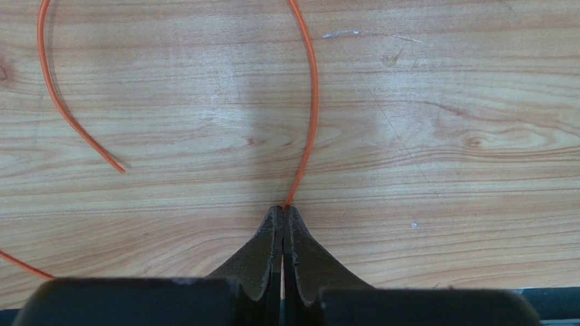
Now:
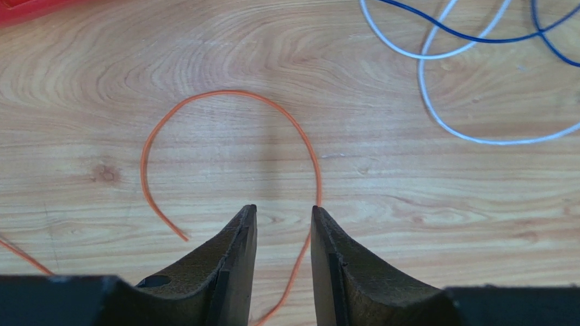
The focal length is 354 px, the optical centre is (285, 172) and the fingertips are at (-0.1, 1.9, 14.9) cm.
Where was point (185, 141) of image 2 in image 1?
[105, 11]
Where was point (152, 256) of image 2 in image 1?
[79, 195]
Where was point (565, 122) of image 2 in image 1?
out of view
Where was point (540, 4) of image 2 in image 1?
out of view
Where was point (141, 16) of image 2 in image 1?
out of view
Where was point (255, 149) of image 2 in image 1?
[215, 23]
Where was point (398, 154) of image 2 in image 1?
[448, 31]
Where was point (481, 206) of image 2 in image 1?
[578, 122]
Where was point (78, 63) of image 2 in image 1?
out of view
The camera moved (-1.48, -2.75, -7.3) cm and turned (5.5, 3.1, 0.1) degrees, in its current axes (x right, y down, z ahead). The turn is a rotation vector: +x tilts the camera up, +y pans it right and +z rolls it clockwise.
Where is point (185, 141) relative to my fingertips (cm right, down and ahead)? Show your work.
In image 1: (105, 11)
Lens distortion: small
With the camera's turn undone = (105, 11) rotated by (-5.5, -3.1, -0.1) degrees = (87, 47)
Parallax in x = 87 - 185 = -98 px
Pixels from centre = 87 - 285 = -198 px
Depth = (focal length * move right - pixels from centre * move ahead) / parallax = (354 * (-1.48) - (-198) * (-7.3)) / (-98) = (-523.92 - 1445.4) / (-98) = -1969.32 / (-98) = 20.1 cm
Right of the camera = (x - centre x) * depth / focal length = (185 - 285) * 20.1 / 354 = -5.7 cm
Down from the camera = (y - centre y) * depth / focal length = (141 - 172) * 20.1 / 354 = -1.8 cm
From the fingertips = (right, down, depth) - fingertips = (-5.7, -1.8, 20.1) - (-0.1, 1.9, 14.9) = (-5.6, -3.7, 5.2) cm
Is that point where the fingertips would close? no
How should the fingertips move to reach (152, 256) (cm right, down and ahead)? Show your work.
In image 1: (79, 195)
Lens distortion: small
With the camera's turn undone = (79, 195) rotated by (-5.5, -3.1, -0.1) degrees = (50, 231)
Parallax in x = 50 - 152 = -102 px
Pixels from centre = 50 - 285 = -235 px
Depth = (focal length * move right - pixels from centre * move ahead) / parallax = (354 * (-1.48) - (-235) * (-7.3)) / (-102) = (-523.92 - 1715.5) / (-102) = -2239.42 / (-102) = 22.0 cm
Right of the camera = (x - centre x) * depth / focal length = (152 - 285) * 22.0 / 354 = -8.3 cm
Down from the camera = (y - centre y) * depth / focal length = (256 - 172) * 22.0 / 354 = 5.2 cm
From the fingertips = (right, down, depth) - fingertips = (-8.3, 5.2, 22.0) - (-0.1, 1.9, 14.9) = (-8.2, 3.3, 7.1) cm
Is that point where the fingertips would close? no
